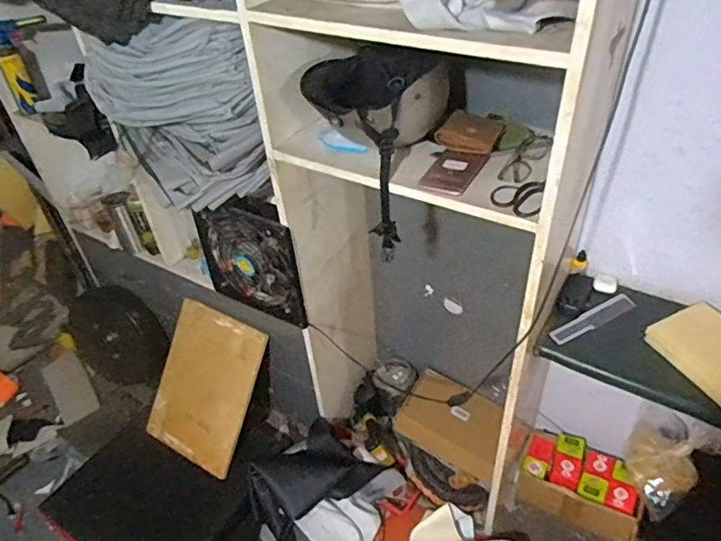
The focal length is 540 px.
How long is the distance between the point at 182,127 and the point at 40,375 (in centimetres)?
120.4

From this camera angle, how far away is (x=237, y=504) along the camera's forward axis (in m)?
1.38

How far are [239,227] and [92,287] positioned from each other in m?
0.86

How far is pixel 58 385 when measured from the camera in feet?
5.72

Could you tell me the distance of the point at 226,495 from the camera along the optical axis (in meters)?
1.40

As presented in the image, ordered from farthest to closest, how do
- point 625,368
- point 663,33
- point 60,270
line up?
point 60,270 > point 625,368 > point 663,33

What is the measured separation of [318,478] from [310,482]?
0.02 metres

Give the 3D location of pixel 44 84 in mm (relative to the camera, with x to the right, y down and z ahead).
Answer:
(-825, -487, 1407)

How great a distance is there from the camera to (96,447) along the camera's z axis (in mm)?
1552

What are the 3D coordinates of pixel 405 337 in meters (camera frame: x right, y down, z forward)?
(0.126, 0.190, 1.527)

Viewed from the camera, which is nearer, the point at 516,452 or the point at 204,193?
the point at 204,193

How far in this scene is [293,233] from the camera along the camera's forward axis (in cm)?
110.5

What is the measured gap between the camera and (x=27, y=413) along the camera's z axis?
1.71 metres

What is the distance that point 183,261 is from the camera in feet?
4.69

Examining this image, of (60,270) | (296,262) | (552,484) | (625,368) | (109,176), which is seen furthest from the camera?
(60,270)

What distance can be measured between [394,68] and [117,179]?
36.85 inches

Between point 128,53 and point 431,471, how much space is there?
1.15m

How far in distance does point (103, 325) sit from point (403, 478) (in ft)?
3.47

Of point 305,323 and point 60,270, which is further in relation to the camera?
point 60,270

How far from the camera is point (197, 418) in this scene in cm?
144.7

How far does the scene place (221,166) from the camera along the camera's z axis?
38.23 inches

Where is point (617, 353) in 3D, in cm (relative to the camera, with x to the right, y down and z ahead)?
(47.3, 15.3, 99.1)
